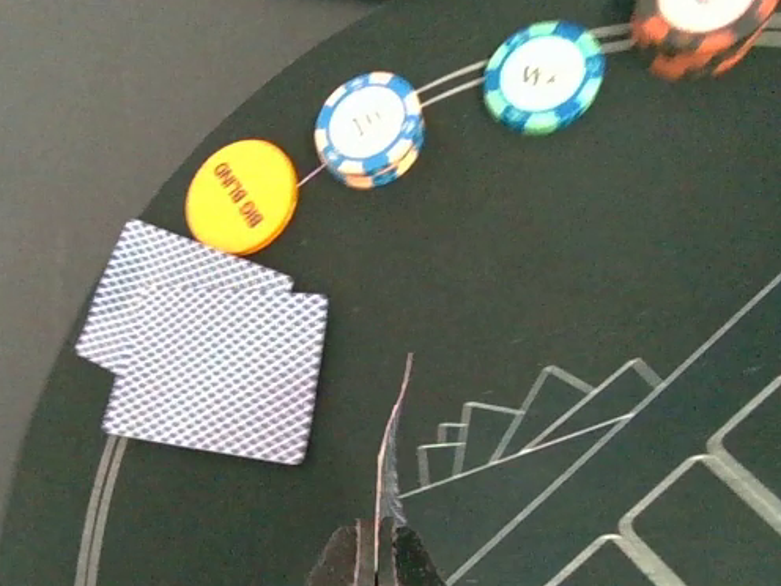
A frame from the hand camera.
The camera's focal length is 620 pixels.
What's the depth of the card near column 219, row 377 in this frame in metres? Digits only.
0.236
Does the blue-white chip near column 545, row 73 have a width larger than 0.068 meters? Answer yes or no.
no
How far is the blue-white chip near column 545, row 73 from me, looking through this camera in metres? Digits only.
0.215
